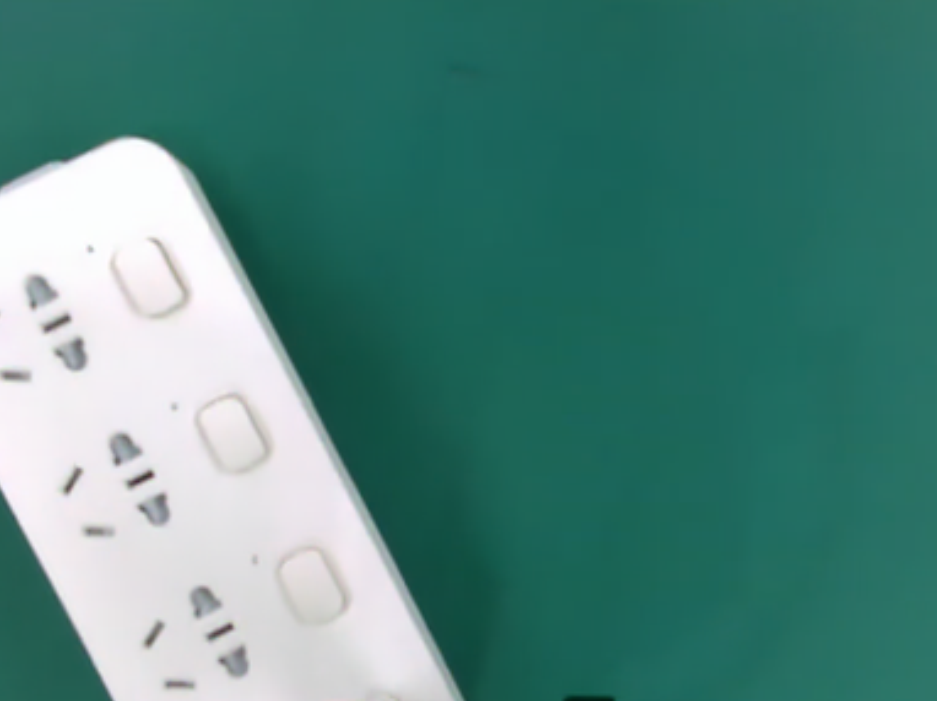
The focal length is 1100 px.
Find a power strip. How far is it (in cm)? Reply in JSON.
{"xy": [77, 295], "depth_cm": 26.7}
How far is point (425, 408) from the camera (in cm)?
30.1
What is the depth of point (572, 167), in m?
0.300
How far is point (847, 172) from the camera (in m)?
0.305
